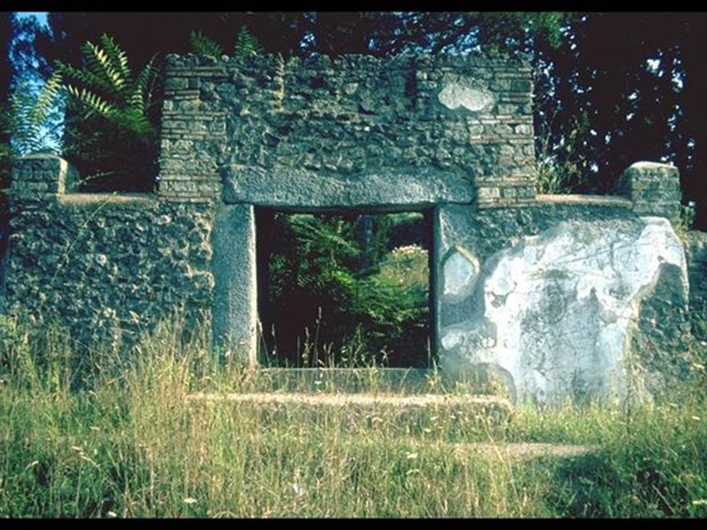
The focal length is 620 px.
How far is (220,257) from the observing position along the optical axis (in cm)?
508

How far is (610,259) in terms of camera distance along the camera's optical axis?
196 inches

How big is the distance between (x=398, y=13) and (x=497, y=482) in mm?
7332

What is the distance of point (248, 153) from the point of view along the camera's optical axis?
515 centimetres

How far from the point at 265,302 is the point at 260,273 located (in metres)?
0.33

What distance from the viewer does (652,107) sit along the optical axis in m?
9.55

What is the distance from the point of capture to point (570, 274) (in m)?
4.96

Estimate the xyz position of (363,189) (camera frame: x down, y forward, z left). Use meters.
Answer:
(-0.62, 5.09, -0.08)

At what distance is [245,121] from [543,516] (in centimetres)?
371

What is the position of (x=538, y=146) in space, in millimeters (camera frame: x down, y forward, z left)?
(-1707, 8935, -2670)

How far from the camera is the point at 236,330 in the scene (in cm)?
498

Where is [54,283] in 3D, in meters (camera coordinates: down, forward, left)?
(0.15, 4.94, 2.39)

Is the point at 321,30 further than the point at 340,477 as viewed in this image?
Yes

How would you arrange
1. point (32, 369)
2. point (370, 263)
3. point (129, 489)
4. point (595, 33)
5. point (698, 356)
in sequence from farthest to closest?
1. point (595, 33)
2. point (370, 263)
3. point (698, 356)
4. point (32, 369)
5. point (129, 489)

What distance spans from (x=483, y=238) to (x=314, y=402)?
1929mm

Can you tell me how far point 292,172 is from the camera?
512 centimetres

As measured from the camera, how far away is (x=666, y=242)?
16.4ft

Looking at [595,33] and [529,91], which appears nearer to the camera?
[529,91]

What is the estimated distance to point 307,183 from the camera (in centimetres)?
510

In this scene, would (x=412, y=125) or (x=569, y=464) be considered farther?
(x=412, y=125)

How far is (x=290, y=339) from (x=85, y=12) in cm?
568

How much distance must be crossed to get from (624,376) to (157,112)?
613 cm

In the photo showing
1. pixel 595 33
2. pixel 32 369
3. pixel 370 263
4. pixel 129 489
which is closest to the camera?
pixel 129 489
